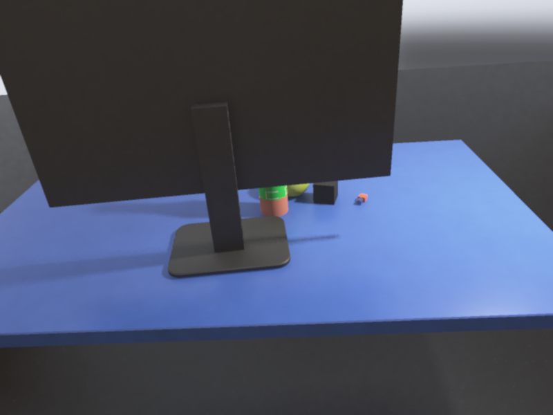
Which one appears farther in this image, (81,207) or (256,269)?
(81,207)

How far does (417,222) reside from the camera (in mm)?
860

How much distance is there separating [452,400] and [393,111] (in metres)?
1.052

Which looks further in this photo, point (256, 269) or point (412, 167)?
point (412, 167)

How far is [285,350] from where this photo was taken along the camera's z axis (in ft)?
5.148

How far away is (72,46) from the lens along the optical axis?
2.077ft

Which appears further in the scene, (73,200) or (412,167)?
(412,167)

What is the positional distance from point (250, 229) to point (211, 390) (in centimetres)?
82.8

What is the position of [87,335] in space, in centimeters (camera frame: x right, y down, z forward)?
(-28.9, 19.6, 66.1)

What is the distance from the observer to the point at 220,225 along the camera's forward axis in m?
0.769

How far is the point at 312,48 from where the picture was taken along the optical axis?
2.167ft

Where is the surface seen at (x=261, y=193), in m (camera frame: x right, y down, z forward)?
(-0.031, -0.029, 0.898)

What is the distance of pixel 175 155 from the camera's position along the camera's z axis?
0.727 m

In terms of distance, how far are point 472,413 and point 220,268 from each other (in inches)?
40.37

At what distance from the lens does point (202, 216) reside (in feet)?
3.076

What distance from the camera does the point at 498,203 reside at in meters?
0.905

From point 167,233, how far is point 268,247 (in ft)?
0.740

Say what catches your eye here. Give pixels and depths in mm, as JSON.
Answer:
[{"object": "monitor", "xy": [202, 106], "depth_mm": 671}, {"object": "block", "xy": [325, 192], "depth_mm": 933}]
